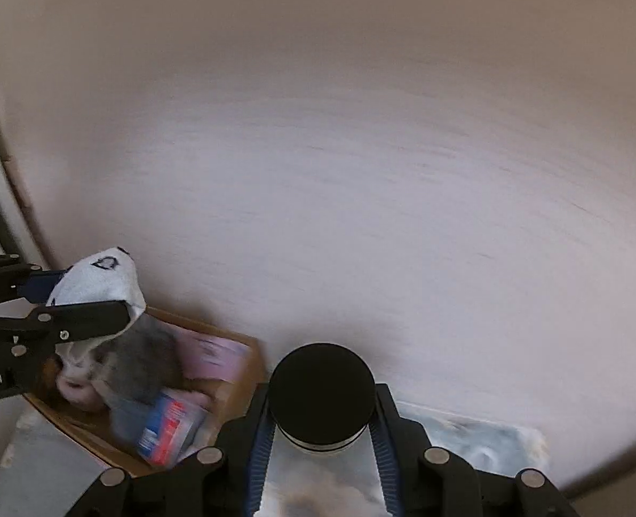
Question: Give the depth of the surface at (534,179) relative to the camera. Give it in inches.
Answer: about 5.7 in

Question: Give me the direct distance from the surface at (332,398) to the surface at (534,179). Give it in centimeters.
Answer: about 15.0 cm

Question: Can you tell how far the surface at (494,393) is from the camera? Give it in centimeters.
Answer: about 24.5 cm

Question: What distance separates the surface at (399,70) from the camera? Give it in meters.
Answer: about 0.139 m

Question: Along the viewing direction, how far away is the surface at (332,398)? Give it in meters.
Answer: about 0.099 m

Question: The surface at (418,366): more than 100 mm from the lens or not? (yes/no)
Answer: yes

